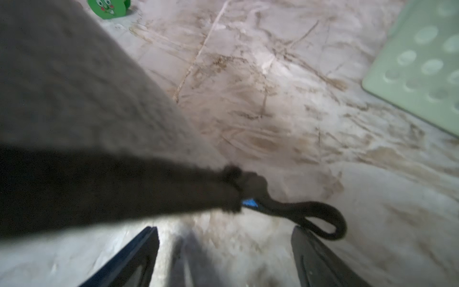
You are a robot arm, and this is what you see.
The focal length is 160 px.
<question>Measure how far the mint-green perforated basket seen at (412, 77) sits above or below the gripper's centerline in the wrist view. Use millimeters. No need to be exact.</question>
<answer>Up: 75mm.</answer>
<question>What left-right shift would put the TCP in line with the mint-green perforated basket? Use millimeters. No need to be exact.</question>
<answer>Right: 139mm.</answer>
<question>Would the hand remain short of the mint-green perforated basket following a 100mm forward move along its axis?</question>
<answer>No.</answer>
